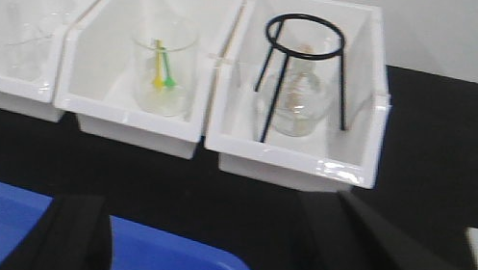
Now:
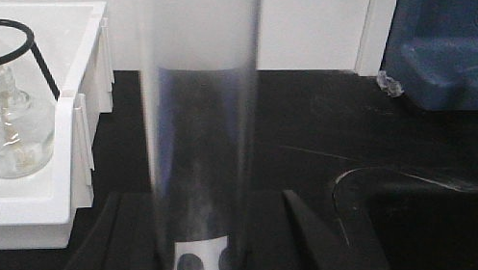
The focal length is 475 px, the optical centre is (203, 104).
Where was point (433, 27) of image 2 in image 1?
out of view
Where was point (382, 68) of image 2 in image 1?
out of view
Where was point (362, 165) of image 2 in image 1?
out of view
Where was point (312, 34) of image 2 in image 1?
out of view
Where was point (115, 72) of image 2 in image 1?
hidden
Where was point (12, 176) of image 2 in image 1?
[289, 135]
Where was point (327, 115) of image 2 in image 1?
out of view
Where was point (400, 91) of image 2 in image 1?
out of view
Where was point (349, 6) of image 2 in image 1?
out of view
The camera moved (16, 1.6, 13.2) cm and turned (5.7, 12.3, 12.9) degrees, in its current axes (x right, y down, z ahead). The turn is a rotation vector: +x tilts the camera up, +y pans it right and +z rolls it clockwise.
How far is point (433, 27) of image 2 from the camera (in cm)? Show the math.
Match in image 1: out of view, so can't triangulate
Depth by eye: about 53.9 cm
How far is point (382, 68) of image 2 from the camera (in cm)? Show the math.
Match in image 1: out of view, so can't triangulate
Depth by eye: about 57.5 cm
